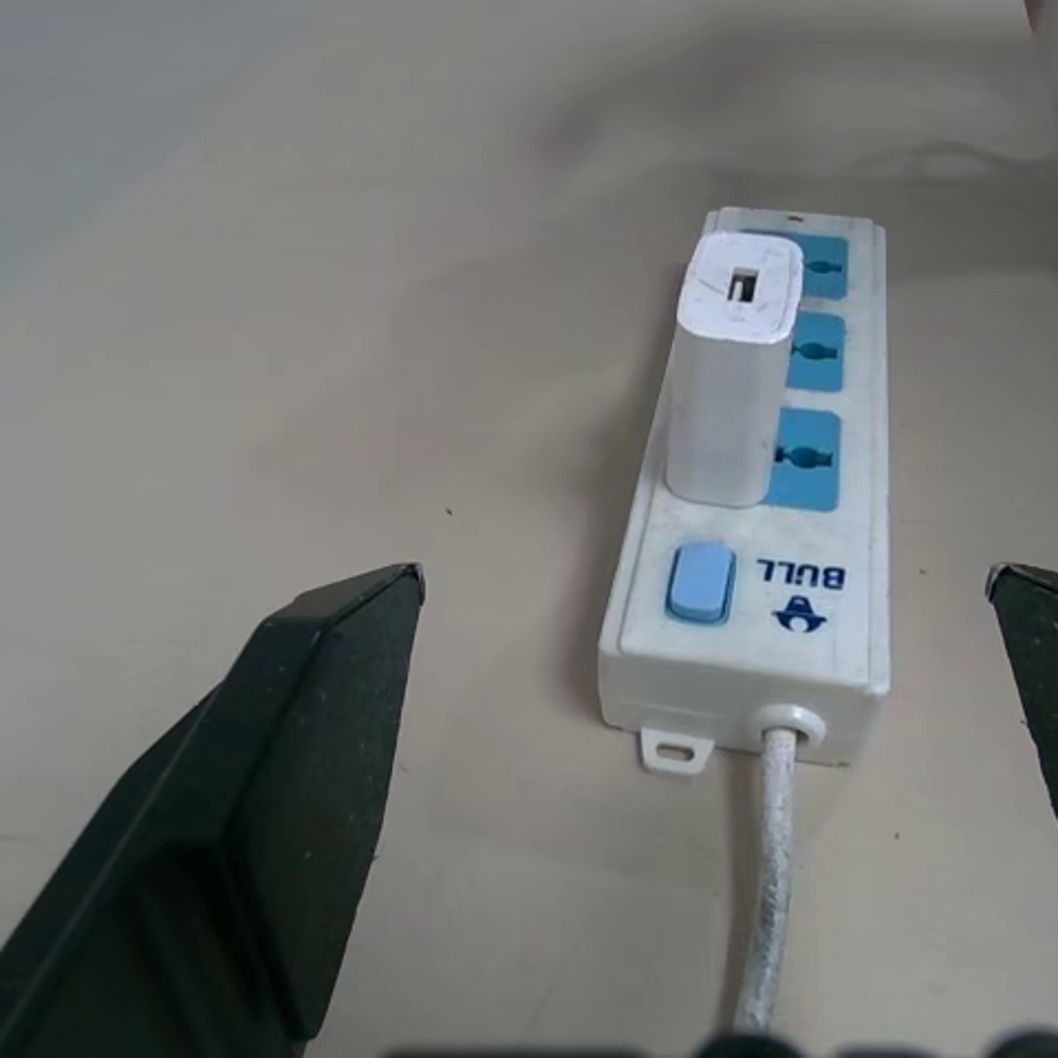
What gripper opening do I need for the switch? [cm] Answer: 1.3
